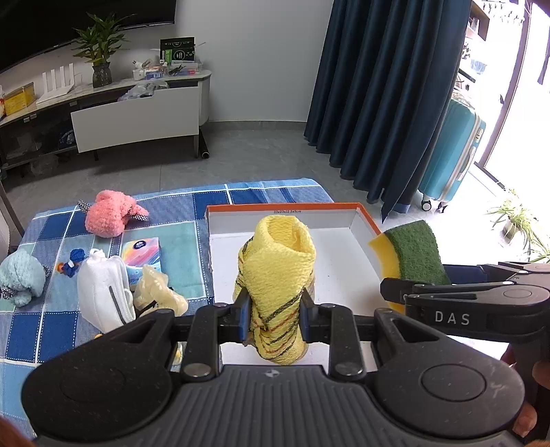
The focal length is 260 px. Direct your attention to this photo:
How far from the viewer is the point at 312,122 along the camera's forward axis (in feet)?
4.871

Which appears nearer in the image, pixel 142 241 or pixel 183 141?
pixel 142 241

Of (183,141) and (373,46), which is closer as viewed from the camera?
(373,46)

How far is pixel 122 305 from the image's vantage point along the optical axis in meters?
0.204

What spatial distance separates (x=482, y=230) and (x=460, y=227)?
24.3cm

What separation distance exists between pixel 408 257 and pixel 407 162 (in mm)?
891

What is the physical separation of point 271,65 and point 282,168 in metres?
0.688

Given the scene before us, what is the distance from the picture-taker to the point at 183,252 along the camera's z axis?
324 millimetres

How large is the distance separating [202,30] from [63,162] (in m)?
1.115

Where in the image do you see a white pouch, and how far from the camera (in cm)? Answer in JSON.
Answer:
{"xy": [103, 297], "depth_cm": 20.8}

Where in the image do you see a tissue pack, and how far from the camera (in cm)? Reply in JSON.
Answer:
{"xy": [143, 253], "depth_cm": 28.1}

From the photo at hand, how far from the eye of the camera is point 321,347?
0.823ft

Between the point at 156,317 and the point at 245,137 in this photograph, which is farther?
the point at 245,137

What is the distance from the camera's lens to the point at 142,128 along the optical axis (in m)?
0.949

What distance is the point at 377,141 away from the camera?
3.438 feet

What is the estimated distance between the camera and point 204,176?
115.1 centimetres

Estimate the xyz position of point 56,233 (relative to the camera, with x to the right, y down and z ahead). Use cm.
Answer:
(-35.5, -0.3, 30.7)

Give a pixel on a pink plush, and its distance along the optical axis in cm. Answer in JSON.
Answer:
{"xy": [108, 215], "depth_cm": 28.5}

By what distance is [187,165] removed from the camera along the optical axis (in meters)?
1.203

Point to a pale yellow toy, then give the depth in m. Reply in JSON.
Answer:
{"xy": [156, 292], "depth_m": 0.216}

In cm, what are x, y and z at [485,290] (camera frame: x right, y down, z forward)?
(11.3, 3.0, 10.1)

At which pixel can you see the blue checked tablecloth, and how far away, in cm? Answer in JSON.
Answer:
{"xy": [172, 220], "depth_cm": 36.5}

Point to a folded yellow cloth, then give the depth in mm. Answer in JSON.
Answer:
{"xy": [277, 275], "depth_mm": 129}
